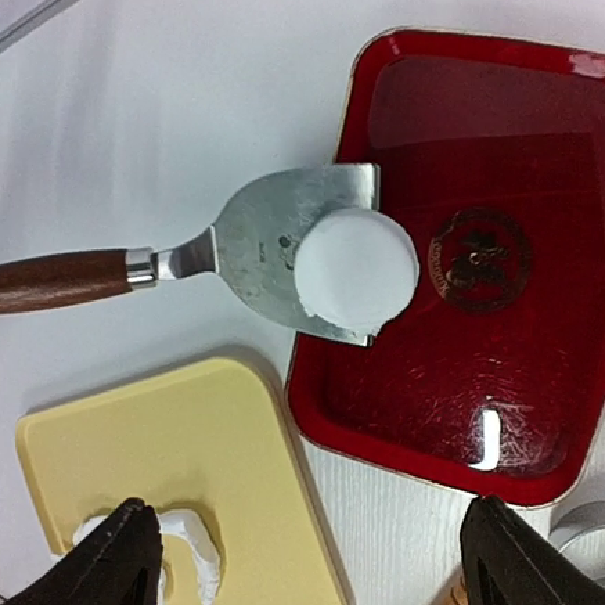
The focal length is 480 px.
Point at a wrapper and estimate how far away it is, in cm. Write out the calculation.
Location: (357, 270)
Opposite edges: (299, 245), (414, 293)
Apparent size = √((414 - 299)² + (293 - 245)²) = 125 px
True size ≈ 5.1 cm
Depth = focal length · true size / apparent size = 480 · 5.1 / 125 = 19.6 cm
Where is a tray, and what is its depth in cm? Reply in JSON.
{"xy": [533, 392], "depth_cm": 23.0}
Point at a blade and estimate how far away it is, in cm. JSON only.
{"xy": [256, 233], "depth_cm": 20.8}
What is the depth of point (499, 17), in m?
0.236
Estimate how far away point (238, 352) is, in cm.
30.0
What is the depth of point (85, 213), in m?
0.361
